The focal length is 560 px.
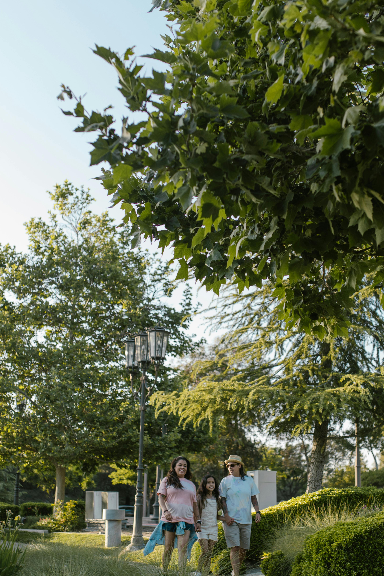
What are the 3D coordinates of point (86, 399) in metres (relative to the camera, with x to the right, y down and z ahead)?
(-4.09, 4.30, 21.69)

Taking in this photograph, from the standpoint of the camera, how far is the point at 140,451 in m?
14.3

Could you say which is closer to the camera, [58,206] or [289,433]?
[289,433]

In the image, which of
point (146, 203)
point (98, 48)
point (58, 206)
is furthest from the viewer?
point (58, 206)

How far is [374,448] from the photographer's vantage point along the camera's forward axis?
25760 millimetres

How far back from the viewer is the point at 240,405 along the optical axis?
1605cm

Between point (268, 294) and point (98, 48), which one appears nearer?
point (98, 48)

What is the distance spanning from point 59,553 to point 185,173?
21.0 feet

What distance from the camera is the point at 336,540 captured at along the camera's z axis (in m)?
6.82

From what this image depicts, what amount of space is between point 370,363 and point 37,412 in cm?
1264

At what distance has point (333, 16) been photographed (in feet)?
7.96

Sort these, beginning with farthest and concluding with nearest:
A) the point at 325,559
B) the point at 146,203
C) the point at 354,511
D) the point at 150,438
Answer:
the point at 150,438
the point at 354,511
the point at 325,559
the point at 146,203

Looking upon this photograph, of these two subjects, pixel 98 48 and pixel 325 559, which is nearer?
pixel 98 48

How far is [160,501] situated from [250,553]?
333 centimetres

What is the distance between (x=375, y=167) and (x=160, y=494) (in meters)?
5.91

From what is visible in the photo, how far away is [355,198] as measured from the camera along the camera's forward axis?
2719mm

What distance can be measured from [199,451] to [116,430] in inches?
195

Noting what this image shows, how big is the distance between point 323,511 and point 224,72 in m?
8.60

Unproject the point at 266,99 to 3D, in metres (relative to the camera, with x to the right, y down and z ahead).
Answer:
(0.39, -0.98, 2.95)

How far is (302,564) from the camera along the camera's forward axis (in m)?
7.23

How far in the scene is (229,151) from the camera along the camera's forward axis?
2.94m

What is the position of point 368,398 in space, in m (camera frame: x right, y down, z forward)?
(4.58, 2.85, 14.39)

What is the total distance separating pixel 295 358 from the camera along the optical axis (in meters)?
16.8
